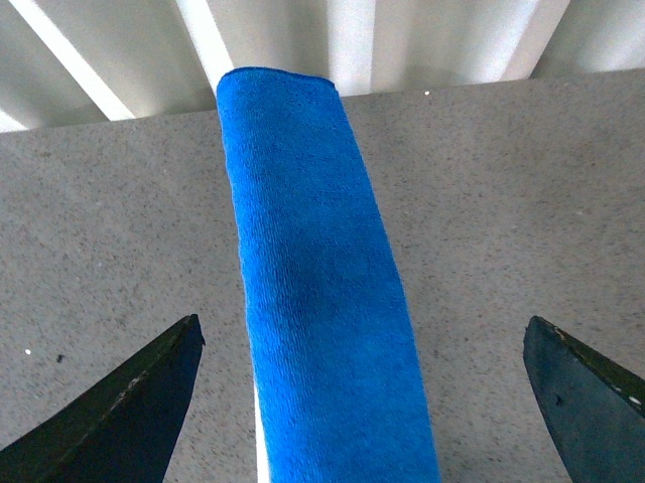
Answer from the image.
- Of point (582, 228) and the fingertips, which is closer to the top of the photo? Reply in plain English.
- Point (582, 228) is nearer the top of the photo than the fingertips.
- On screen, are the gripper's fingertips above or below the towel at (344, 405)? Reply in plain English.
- The gripper's fingertips appear above the towel at (344, 405) in the image.
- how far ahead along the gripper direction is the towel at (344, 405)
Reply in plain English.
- The towel at (344, 405) lies ahead of the gripper tips, along the gripper axis, by 5.9 cm.
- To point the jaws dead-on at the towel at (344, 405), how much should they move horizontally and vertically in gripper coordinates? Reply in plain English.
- The in-plane displacement from the gripper axis to the towel at (344, 405) amounts to 0.2 cm to the right and 10.2 cm down.
